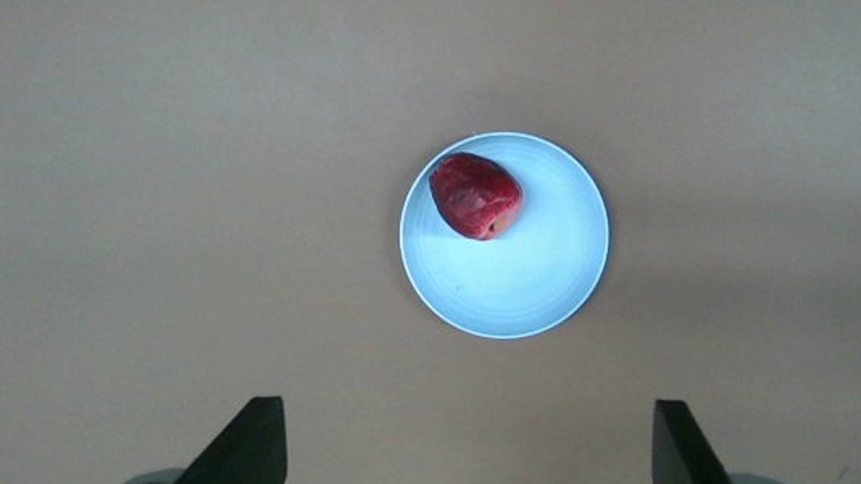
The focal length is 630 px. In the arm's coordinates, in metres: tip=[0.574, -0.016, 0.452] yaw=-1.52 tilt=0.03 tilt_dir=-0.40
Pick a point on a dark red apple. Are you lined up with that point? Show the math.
Dark red apple: at (476, 194)
Where the gripper would land: (492, 240)
Offset right in the picture: about -0.013 m
Offset up in the picture: about 0.043 m
Picture right, in the arm's axes = (cos(yaw), sin(yaw)) = (cos(-1.52), sin(-1.52)) = (0.051, -0.999)
Picture up, in the arm's axes = (-sin(yaw), cos(yaw)) = (0.999, 0.051)
Move = offset right * picture right + offset up * picture up = -0.013 * (0.051, -0.999) + 0.043 * (0.999, 0.051) = (0.042, 0.015) m
Goal = tip + move = (0.574, -0.016) + (0.042, 0.015) = (0.616, -0.001) m
Length of the move = sqrt(0.042^2 + 0.015^2) = 0.045 m
Lined up (within 0.02 m)? 0.045 >= 0.02, so no
